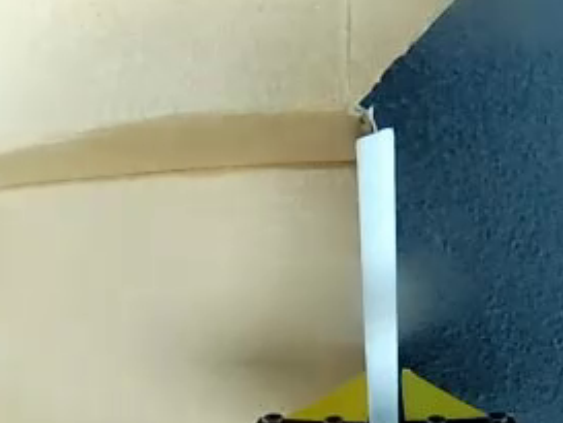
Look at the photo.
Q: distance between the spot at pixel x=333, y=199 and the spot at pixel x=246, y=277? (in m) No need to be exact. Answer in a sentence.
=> The vector from the spot at pixel x=333, y=199 to the spot at pixel x=246, y=277 has a length of 0.03 m.
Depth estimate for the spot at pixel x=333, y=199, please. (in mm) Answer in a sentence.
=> The spot at pixel x=333, y=199 is at a depth of 107 mm.
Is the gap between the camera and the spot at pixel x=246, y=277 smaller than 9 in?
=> yep
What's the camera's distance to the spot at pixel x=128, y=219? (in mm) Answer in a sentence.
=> The spot at pixel x=128, y=219 appears at a camera distance of 123 mm.
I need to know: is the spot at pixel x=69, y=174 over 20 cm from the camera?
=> nope
